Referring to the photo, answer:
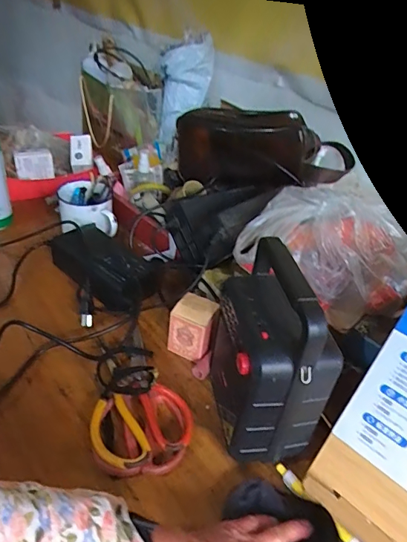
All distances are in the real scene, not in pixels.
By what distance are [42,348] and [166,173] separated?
454mm

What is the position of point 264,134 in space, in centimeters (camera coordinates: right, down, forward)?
(9.9, -22.2, 68.0)

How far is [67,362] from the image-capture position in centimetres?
53.6

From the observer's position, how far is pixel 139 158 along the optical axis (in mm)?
806

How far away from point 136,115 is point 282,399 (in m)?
0.729

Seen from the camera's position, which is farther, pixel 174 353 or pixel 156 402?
pixel 174 353

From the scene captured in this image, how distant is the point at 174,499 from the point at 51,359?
9.10 inches

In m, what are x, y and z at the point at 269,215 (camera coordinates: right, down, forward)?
(0.085, -0.071, 0.537)

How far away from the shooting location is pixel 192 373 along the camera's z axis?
540 mm

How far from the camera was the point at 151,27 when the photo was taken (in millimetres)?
1042

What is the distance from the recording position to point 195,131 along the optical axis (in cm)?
73.5

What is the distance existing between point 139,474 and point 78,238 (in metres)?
0.386

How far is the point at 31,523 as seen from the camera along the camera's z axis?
0.234 m

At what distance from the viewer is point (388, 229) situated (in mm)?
537

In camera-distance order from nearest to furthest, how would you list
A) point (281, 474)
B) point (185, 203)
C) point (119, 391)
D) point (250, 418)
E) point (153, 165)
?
point (250, 418) → point (281, 474) → point (119, 391) → point (185, 203) → point (153, 165)

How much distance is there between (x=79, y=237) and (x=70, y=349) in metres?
0.205

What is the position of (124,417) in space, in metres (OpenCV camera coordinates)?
(-0.088, 0.163, 0.465)

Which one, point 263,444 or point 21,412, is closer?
point 263,444

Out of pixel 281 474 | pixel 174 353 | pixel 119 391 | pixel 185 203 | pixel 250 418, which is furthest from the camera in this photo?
pixel 185 203

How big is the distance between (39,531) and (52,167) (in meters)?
0.742

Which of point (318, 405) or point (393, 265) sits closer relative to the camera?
point (318, 405)

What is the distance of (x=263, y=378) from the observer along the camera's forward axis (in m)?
0.363

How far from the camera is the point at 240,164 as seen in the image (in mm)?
694
